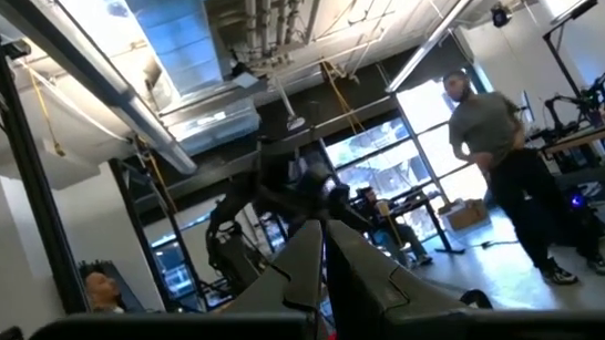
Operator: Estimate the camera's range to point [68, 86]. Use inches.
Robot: About 123.5 in from the camera.
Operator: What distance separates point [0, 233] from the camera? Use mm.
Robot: 3480 mm from the camera.
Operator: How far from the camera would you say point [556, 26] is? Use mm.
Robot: Depth: 4224 mm.
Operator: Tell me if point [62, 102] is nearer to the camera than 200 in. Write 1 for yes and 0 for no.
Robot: 1
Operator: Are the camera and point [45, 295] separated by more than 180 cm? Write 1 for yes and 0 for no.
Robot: 1
